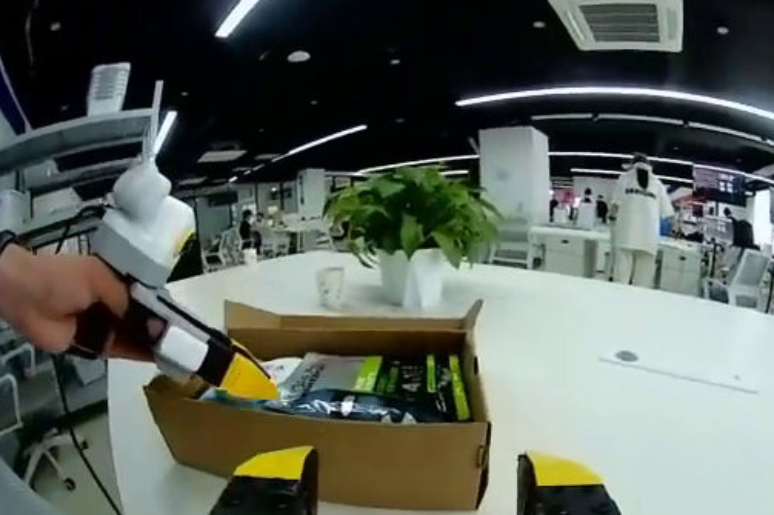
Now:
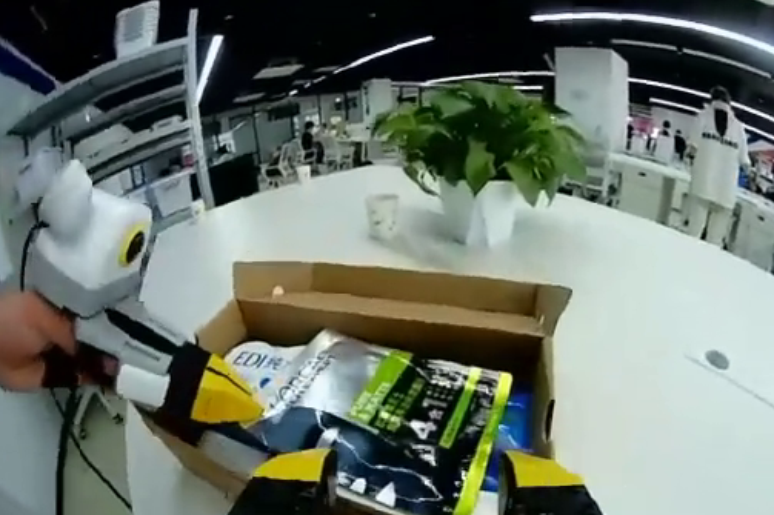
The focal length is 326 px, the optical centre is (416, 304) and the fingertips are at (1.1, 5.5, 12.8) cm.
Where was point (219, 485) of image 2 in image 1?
[215, 465]
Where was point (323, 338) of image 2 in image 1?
[311, 356]
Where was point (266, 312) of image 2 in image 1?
[255, 337]
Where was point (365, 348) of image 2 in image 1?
[343, 359]
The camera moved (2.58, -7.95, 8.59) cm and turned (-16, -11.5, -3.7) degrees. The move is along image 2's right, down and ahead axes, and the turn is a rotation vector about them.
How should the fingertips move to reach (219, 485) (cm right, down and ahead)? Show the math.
Match in image 1: (215, 465)
Lens distortion: too large to triangulate
Depth by eye: about 19.0 cm
Right of the camera: about -15.3 cm
Down from the camera: about 14.0 cm
Offset = (right, down, depth) - fingertips = (-15.3, 14.0, 19.0) - (1.1, 5.5, 12.8) = (-16.4, 8.5, 6.2) cm
Would closing now pinch that exact spot? no
